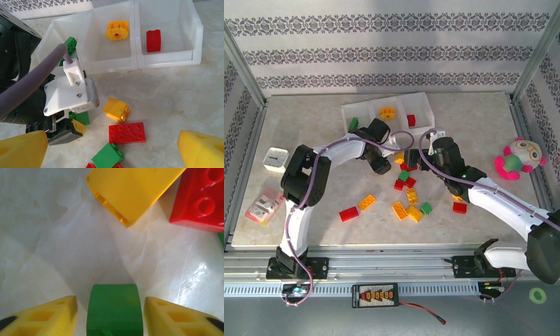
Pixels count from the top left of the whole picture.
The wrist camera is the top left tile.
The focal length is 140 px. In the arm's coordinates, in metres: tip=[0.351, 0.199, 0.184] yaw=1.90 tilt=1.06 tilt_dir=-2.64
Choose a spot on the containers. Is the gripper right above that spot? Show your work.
Containers: pixel (168, 59)
Spot straight below the gripper: (141, 160)
Gap right in the image ≈ 0.078 m
Gap up in the image ≈ 0.173 m
Image right, in the arm's axes = (cos(yaw), sin(yaw)) = (cos(1.90), sin(1.90)) = (-0.323, 0.946)
Image up, in the arm's axes = (-sin(yaw), cos(yaw)) = (-0.946, -0.323)
Move = gap right · image right + gap up · image up = 0.078 · (-0.323, 0.946) + 0.173 · (-0.946, -0.323) = (-0.189, 0.018) m
New position = tip + move = (0.351, 0.199) + (-0.189, 0.018) = (0.162, 0.217) m
Length of the move = √((-0.189)² + 0.018²) = 0.190 m
Lined up (within 0.02 m)? 0.190 ≥ 0.02, so no
